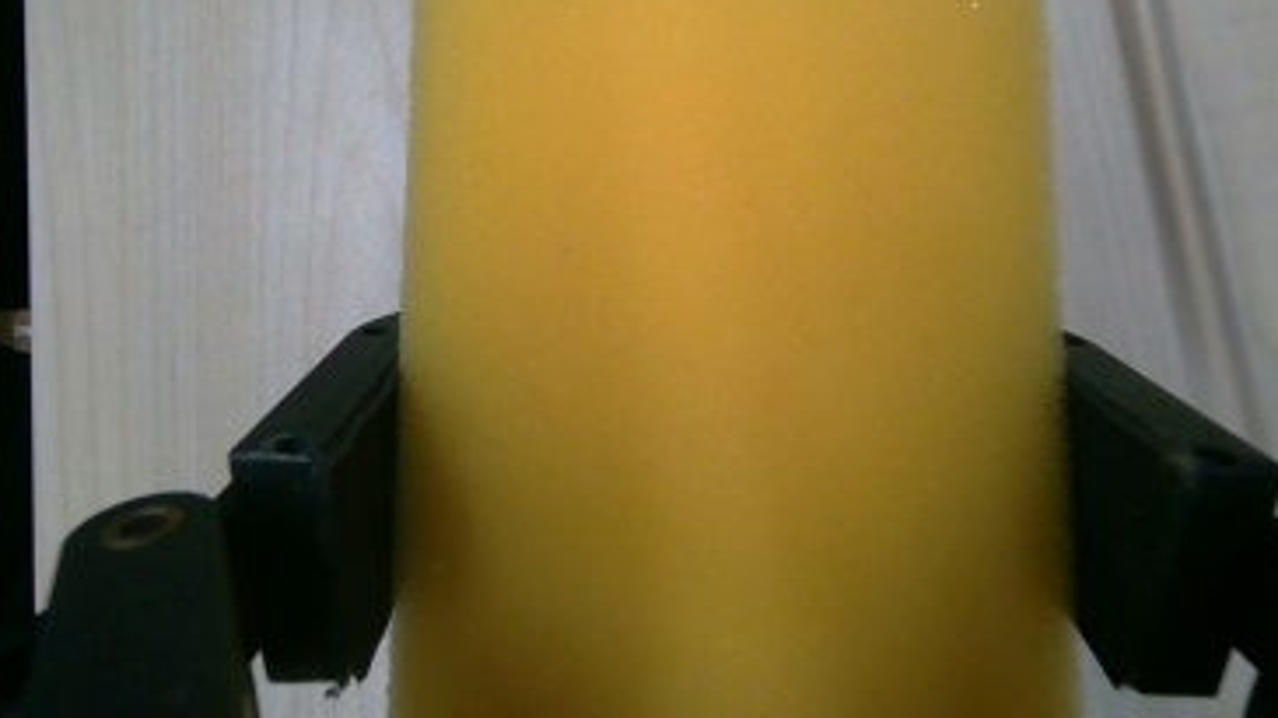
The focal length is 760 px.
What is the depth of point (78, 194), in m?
0.153
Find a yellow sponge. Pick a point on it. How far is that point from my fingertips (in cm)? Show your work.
Where the fingertips would meet: pixel (692, 341), depth ≈ 11.2 cm
Yellow sponge: pixel (726, 299), depth ≈ 7.2 cm
Ahead = object depth - fingertip depth = 7.2 - 11.2 = -4.0 cm
Right of the fingertips ≈ 0.0 cm
Down from the fingertips ≈ -0.6 cm
Distance = √(ahead² + right² + down²) = √((-4.0)² + 0.0² + (-0.6)²) = 4.0 cm
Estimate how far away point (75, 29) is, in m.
0.158
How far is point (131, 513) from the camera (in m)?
0.065
